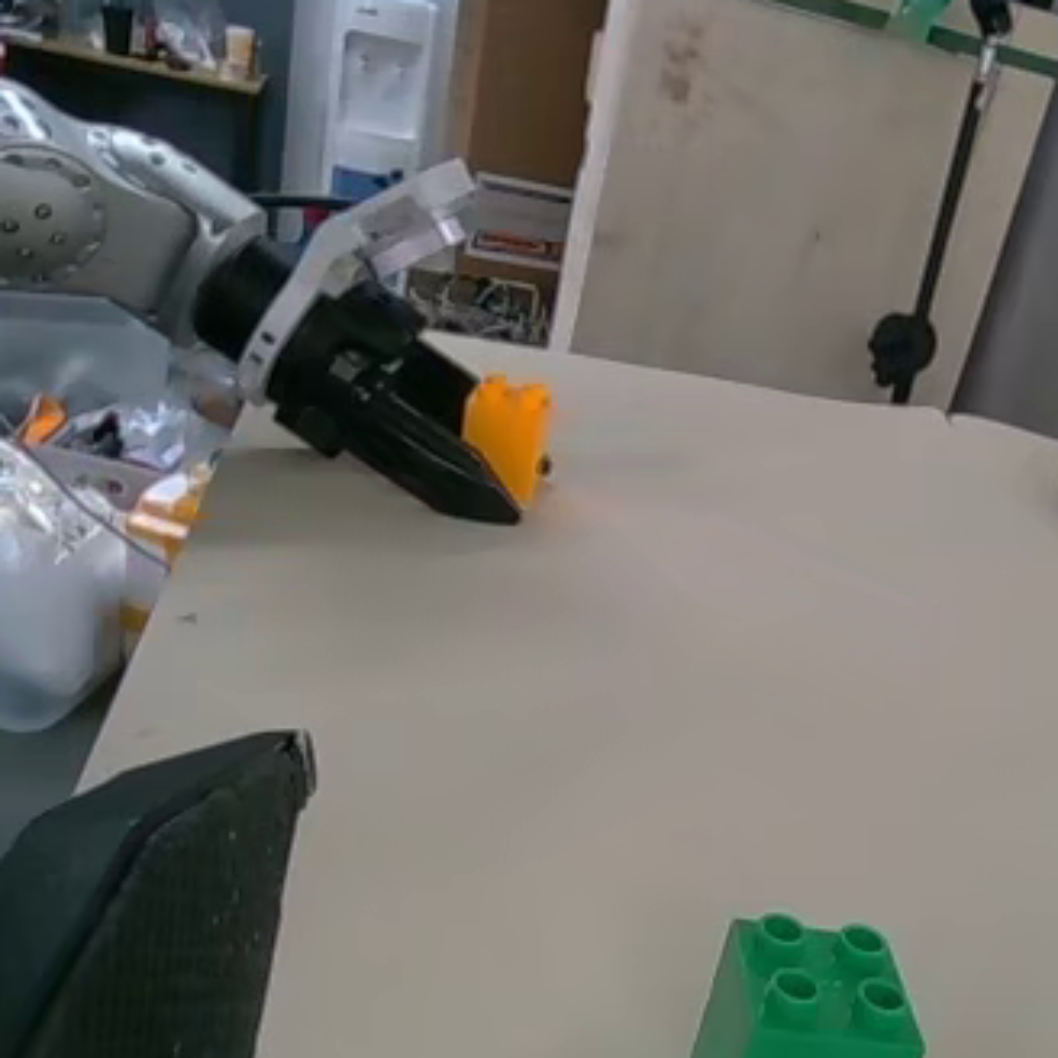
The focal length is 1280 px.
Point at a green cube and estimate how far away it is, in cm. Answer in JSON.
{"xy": [811, 1037], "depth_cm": 21.4}
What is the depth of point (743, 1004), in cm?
22.0
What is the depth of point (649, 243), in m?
1.241
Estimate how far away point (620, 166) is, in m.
1.204
